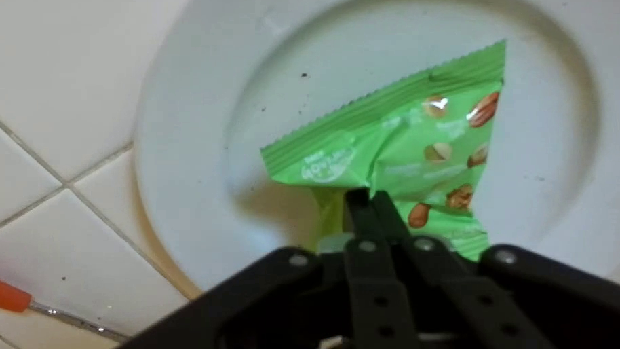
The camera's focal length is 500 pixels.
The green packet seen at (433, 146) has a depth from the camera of sixteen centimetres.
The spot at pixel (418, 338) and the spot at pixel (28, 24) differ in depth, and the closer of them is the spot at pixel (418, 338).
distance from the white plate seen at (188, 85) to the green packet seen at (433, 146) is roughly eight centimetres
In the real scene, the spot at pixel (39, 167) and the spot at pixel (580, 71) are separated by twenty-two centimetres, point to point.
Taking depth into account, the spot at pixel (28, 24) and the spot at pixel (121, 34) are three centimetres apart.
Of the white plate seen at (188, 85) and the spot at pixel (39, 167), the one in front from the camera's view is the white plate seen at (188, 85).
